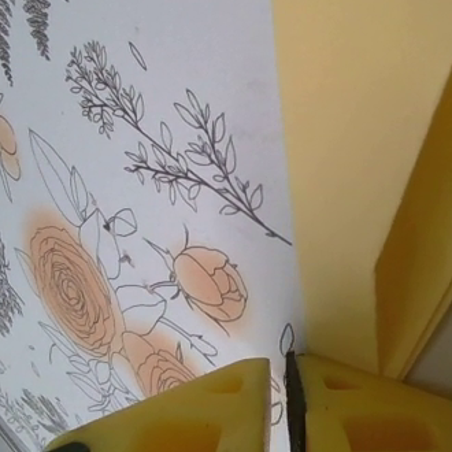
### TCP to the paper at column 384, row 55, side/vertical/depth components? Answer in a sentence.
The fingertips need to go 1.2 cm to the right, 5.8 cm up and 0.4 cm back.

